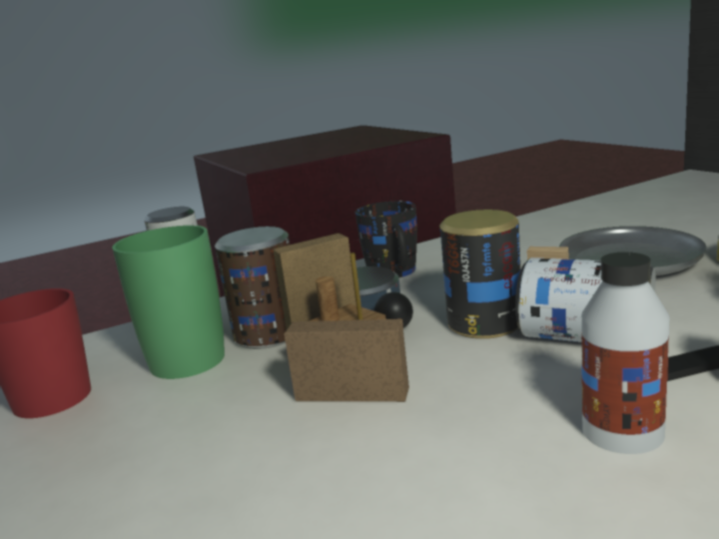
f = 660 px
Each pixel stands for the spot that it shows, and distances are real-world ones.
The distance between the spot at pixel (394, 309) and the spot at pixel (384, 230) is 17 cm.
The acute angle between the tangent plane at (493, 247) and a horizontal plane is 90°.
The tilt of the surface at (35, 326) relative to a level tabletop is 88°.
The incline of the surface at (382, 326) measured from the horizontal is 2°.
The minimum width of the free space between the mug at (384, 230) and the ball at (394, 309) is 10 cm.
